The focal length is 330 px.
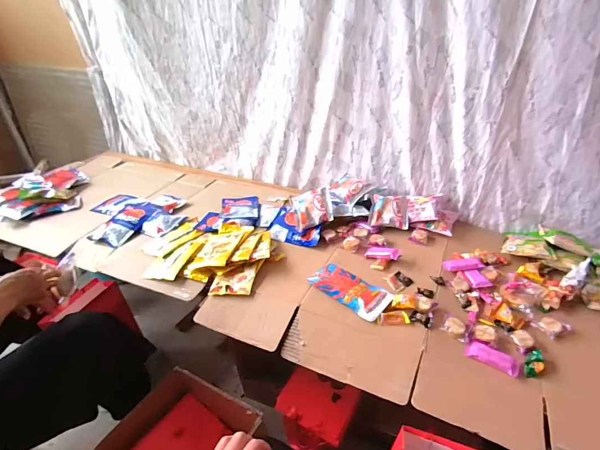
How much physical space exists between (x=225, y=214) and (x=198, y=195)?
0.689ft

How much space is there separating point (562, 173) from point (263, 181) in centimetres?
95.3

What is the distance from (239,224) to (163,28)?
2.285 ft

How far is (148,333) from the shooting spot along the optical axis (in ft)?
4.016

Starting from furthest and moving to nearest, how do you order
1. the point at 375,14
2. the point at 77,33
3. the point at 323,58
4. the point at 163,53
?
the point at 77,33 → the point at 163,53 → the point at 323,58 → the point at 375,14

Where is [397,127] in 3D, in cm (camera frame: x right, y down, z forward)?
(29.0, -28.6, 94.8)

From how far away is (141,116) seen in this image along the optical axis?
142.1cm

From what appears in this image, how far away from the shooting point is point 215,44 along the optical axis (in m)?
1.080

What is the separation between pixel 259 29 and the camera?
1001 millimetres

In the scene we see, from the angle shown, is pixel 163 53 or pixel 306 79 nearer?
pixel 306 79

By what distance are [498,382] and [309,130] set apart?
86.9 cm

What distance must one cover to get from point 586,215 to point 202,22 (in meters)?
1.245

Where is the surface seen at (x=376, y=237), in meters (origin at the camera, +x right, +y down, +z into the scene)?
(0.220, 0.037, 0.907)

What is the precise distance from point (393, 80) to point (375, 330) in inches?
26.17

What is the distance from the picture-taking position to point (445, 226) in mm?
919

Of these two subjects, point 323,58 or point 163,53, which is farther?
point 163,53

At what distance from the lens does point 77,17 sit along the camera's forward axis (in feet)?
4.608

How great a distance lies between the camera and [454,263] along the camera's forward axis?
2.672 feet

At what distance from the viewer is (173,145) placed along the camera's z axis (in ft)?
4.540

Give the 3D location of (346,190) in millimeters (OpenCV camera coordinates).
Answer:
(148, -103, 995)

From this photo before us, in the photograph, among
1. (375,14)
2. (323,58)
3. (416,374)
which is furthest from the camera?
(323,58)

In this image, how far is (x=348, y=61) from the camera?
3.017 ft

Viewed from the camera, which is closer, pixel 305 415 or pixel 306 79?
pixel 305 415
